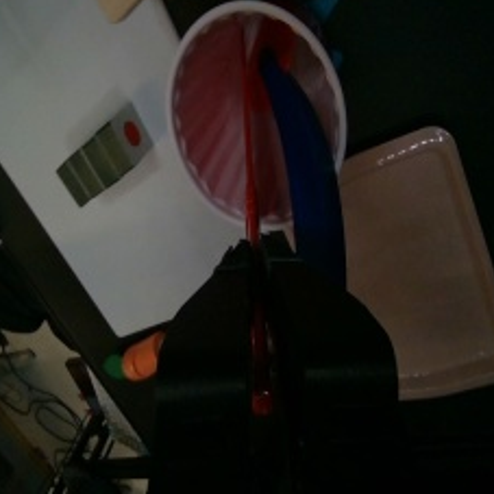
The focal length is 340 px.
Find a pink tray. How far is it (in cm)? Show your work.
Position in the image: (425, 242)
Endpoints: (381, 146), (455, 391)
Apparent span = sqrt((455 - 381)^2 + (391 - 146)^2) = 256 px
True span ≈ 22.0 cm
Distance = focal length * true span / apparent span = 340 * 22.0 / 256 = 29.2 cm
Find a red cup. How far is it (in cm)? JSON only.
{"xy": [220, 90], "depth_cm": 21.6}
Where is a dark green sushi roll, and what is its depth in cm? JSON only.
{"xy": [116, 149], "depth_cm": 31.5}
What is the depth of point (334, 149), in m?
0.17
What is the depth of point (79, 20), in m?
0.31
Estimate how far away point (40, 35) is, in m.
0.33
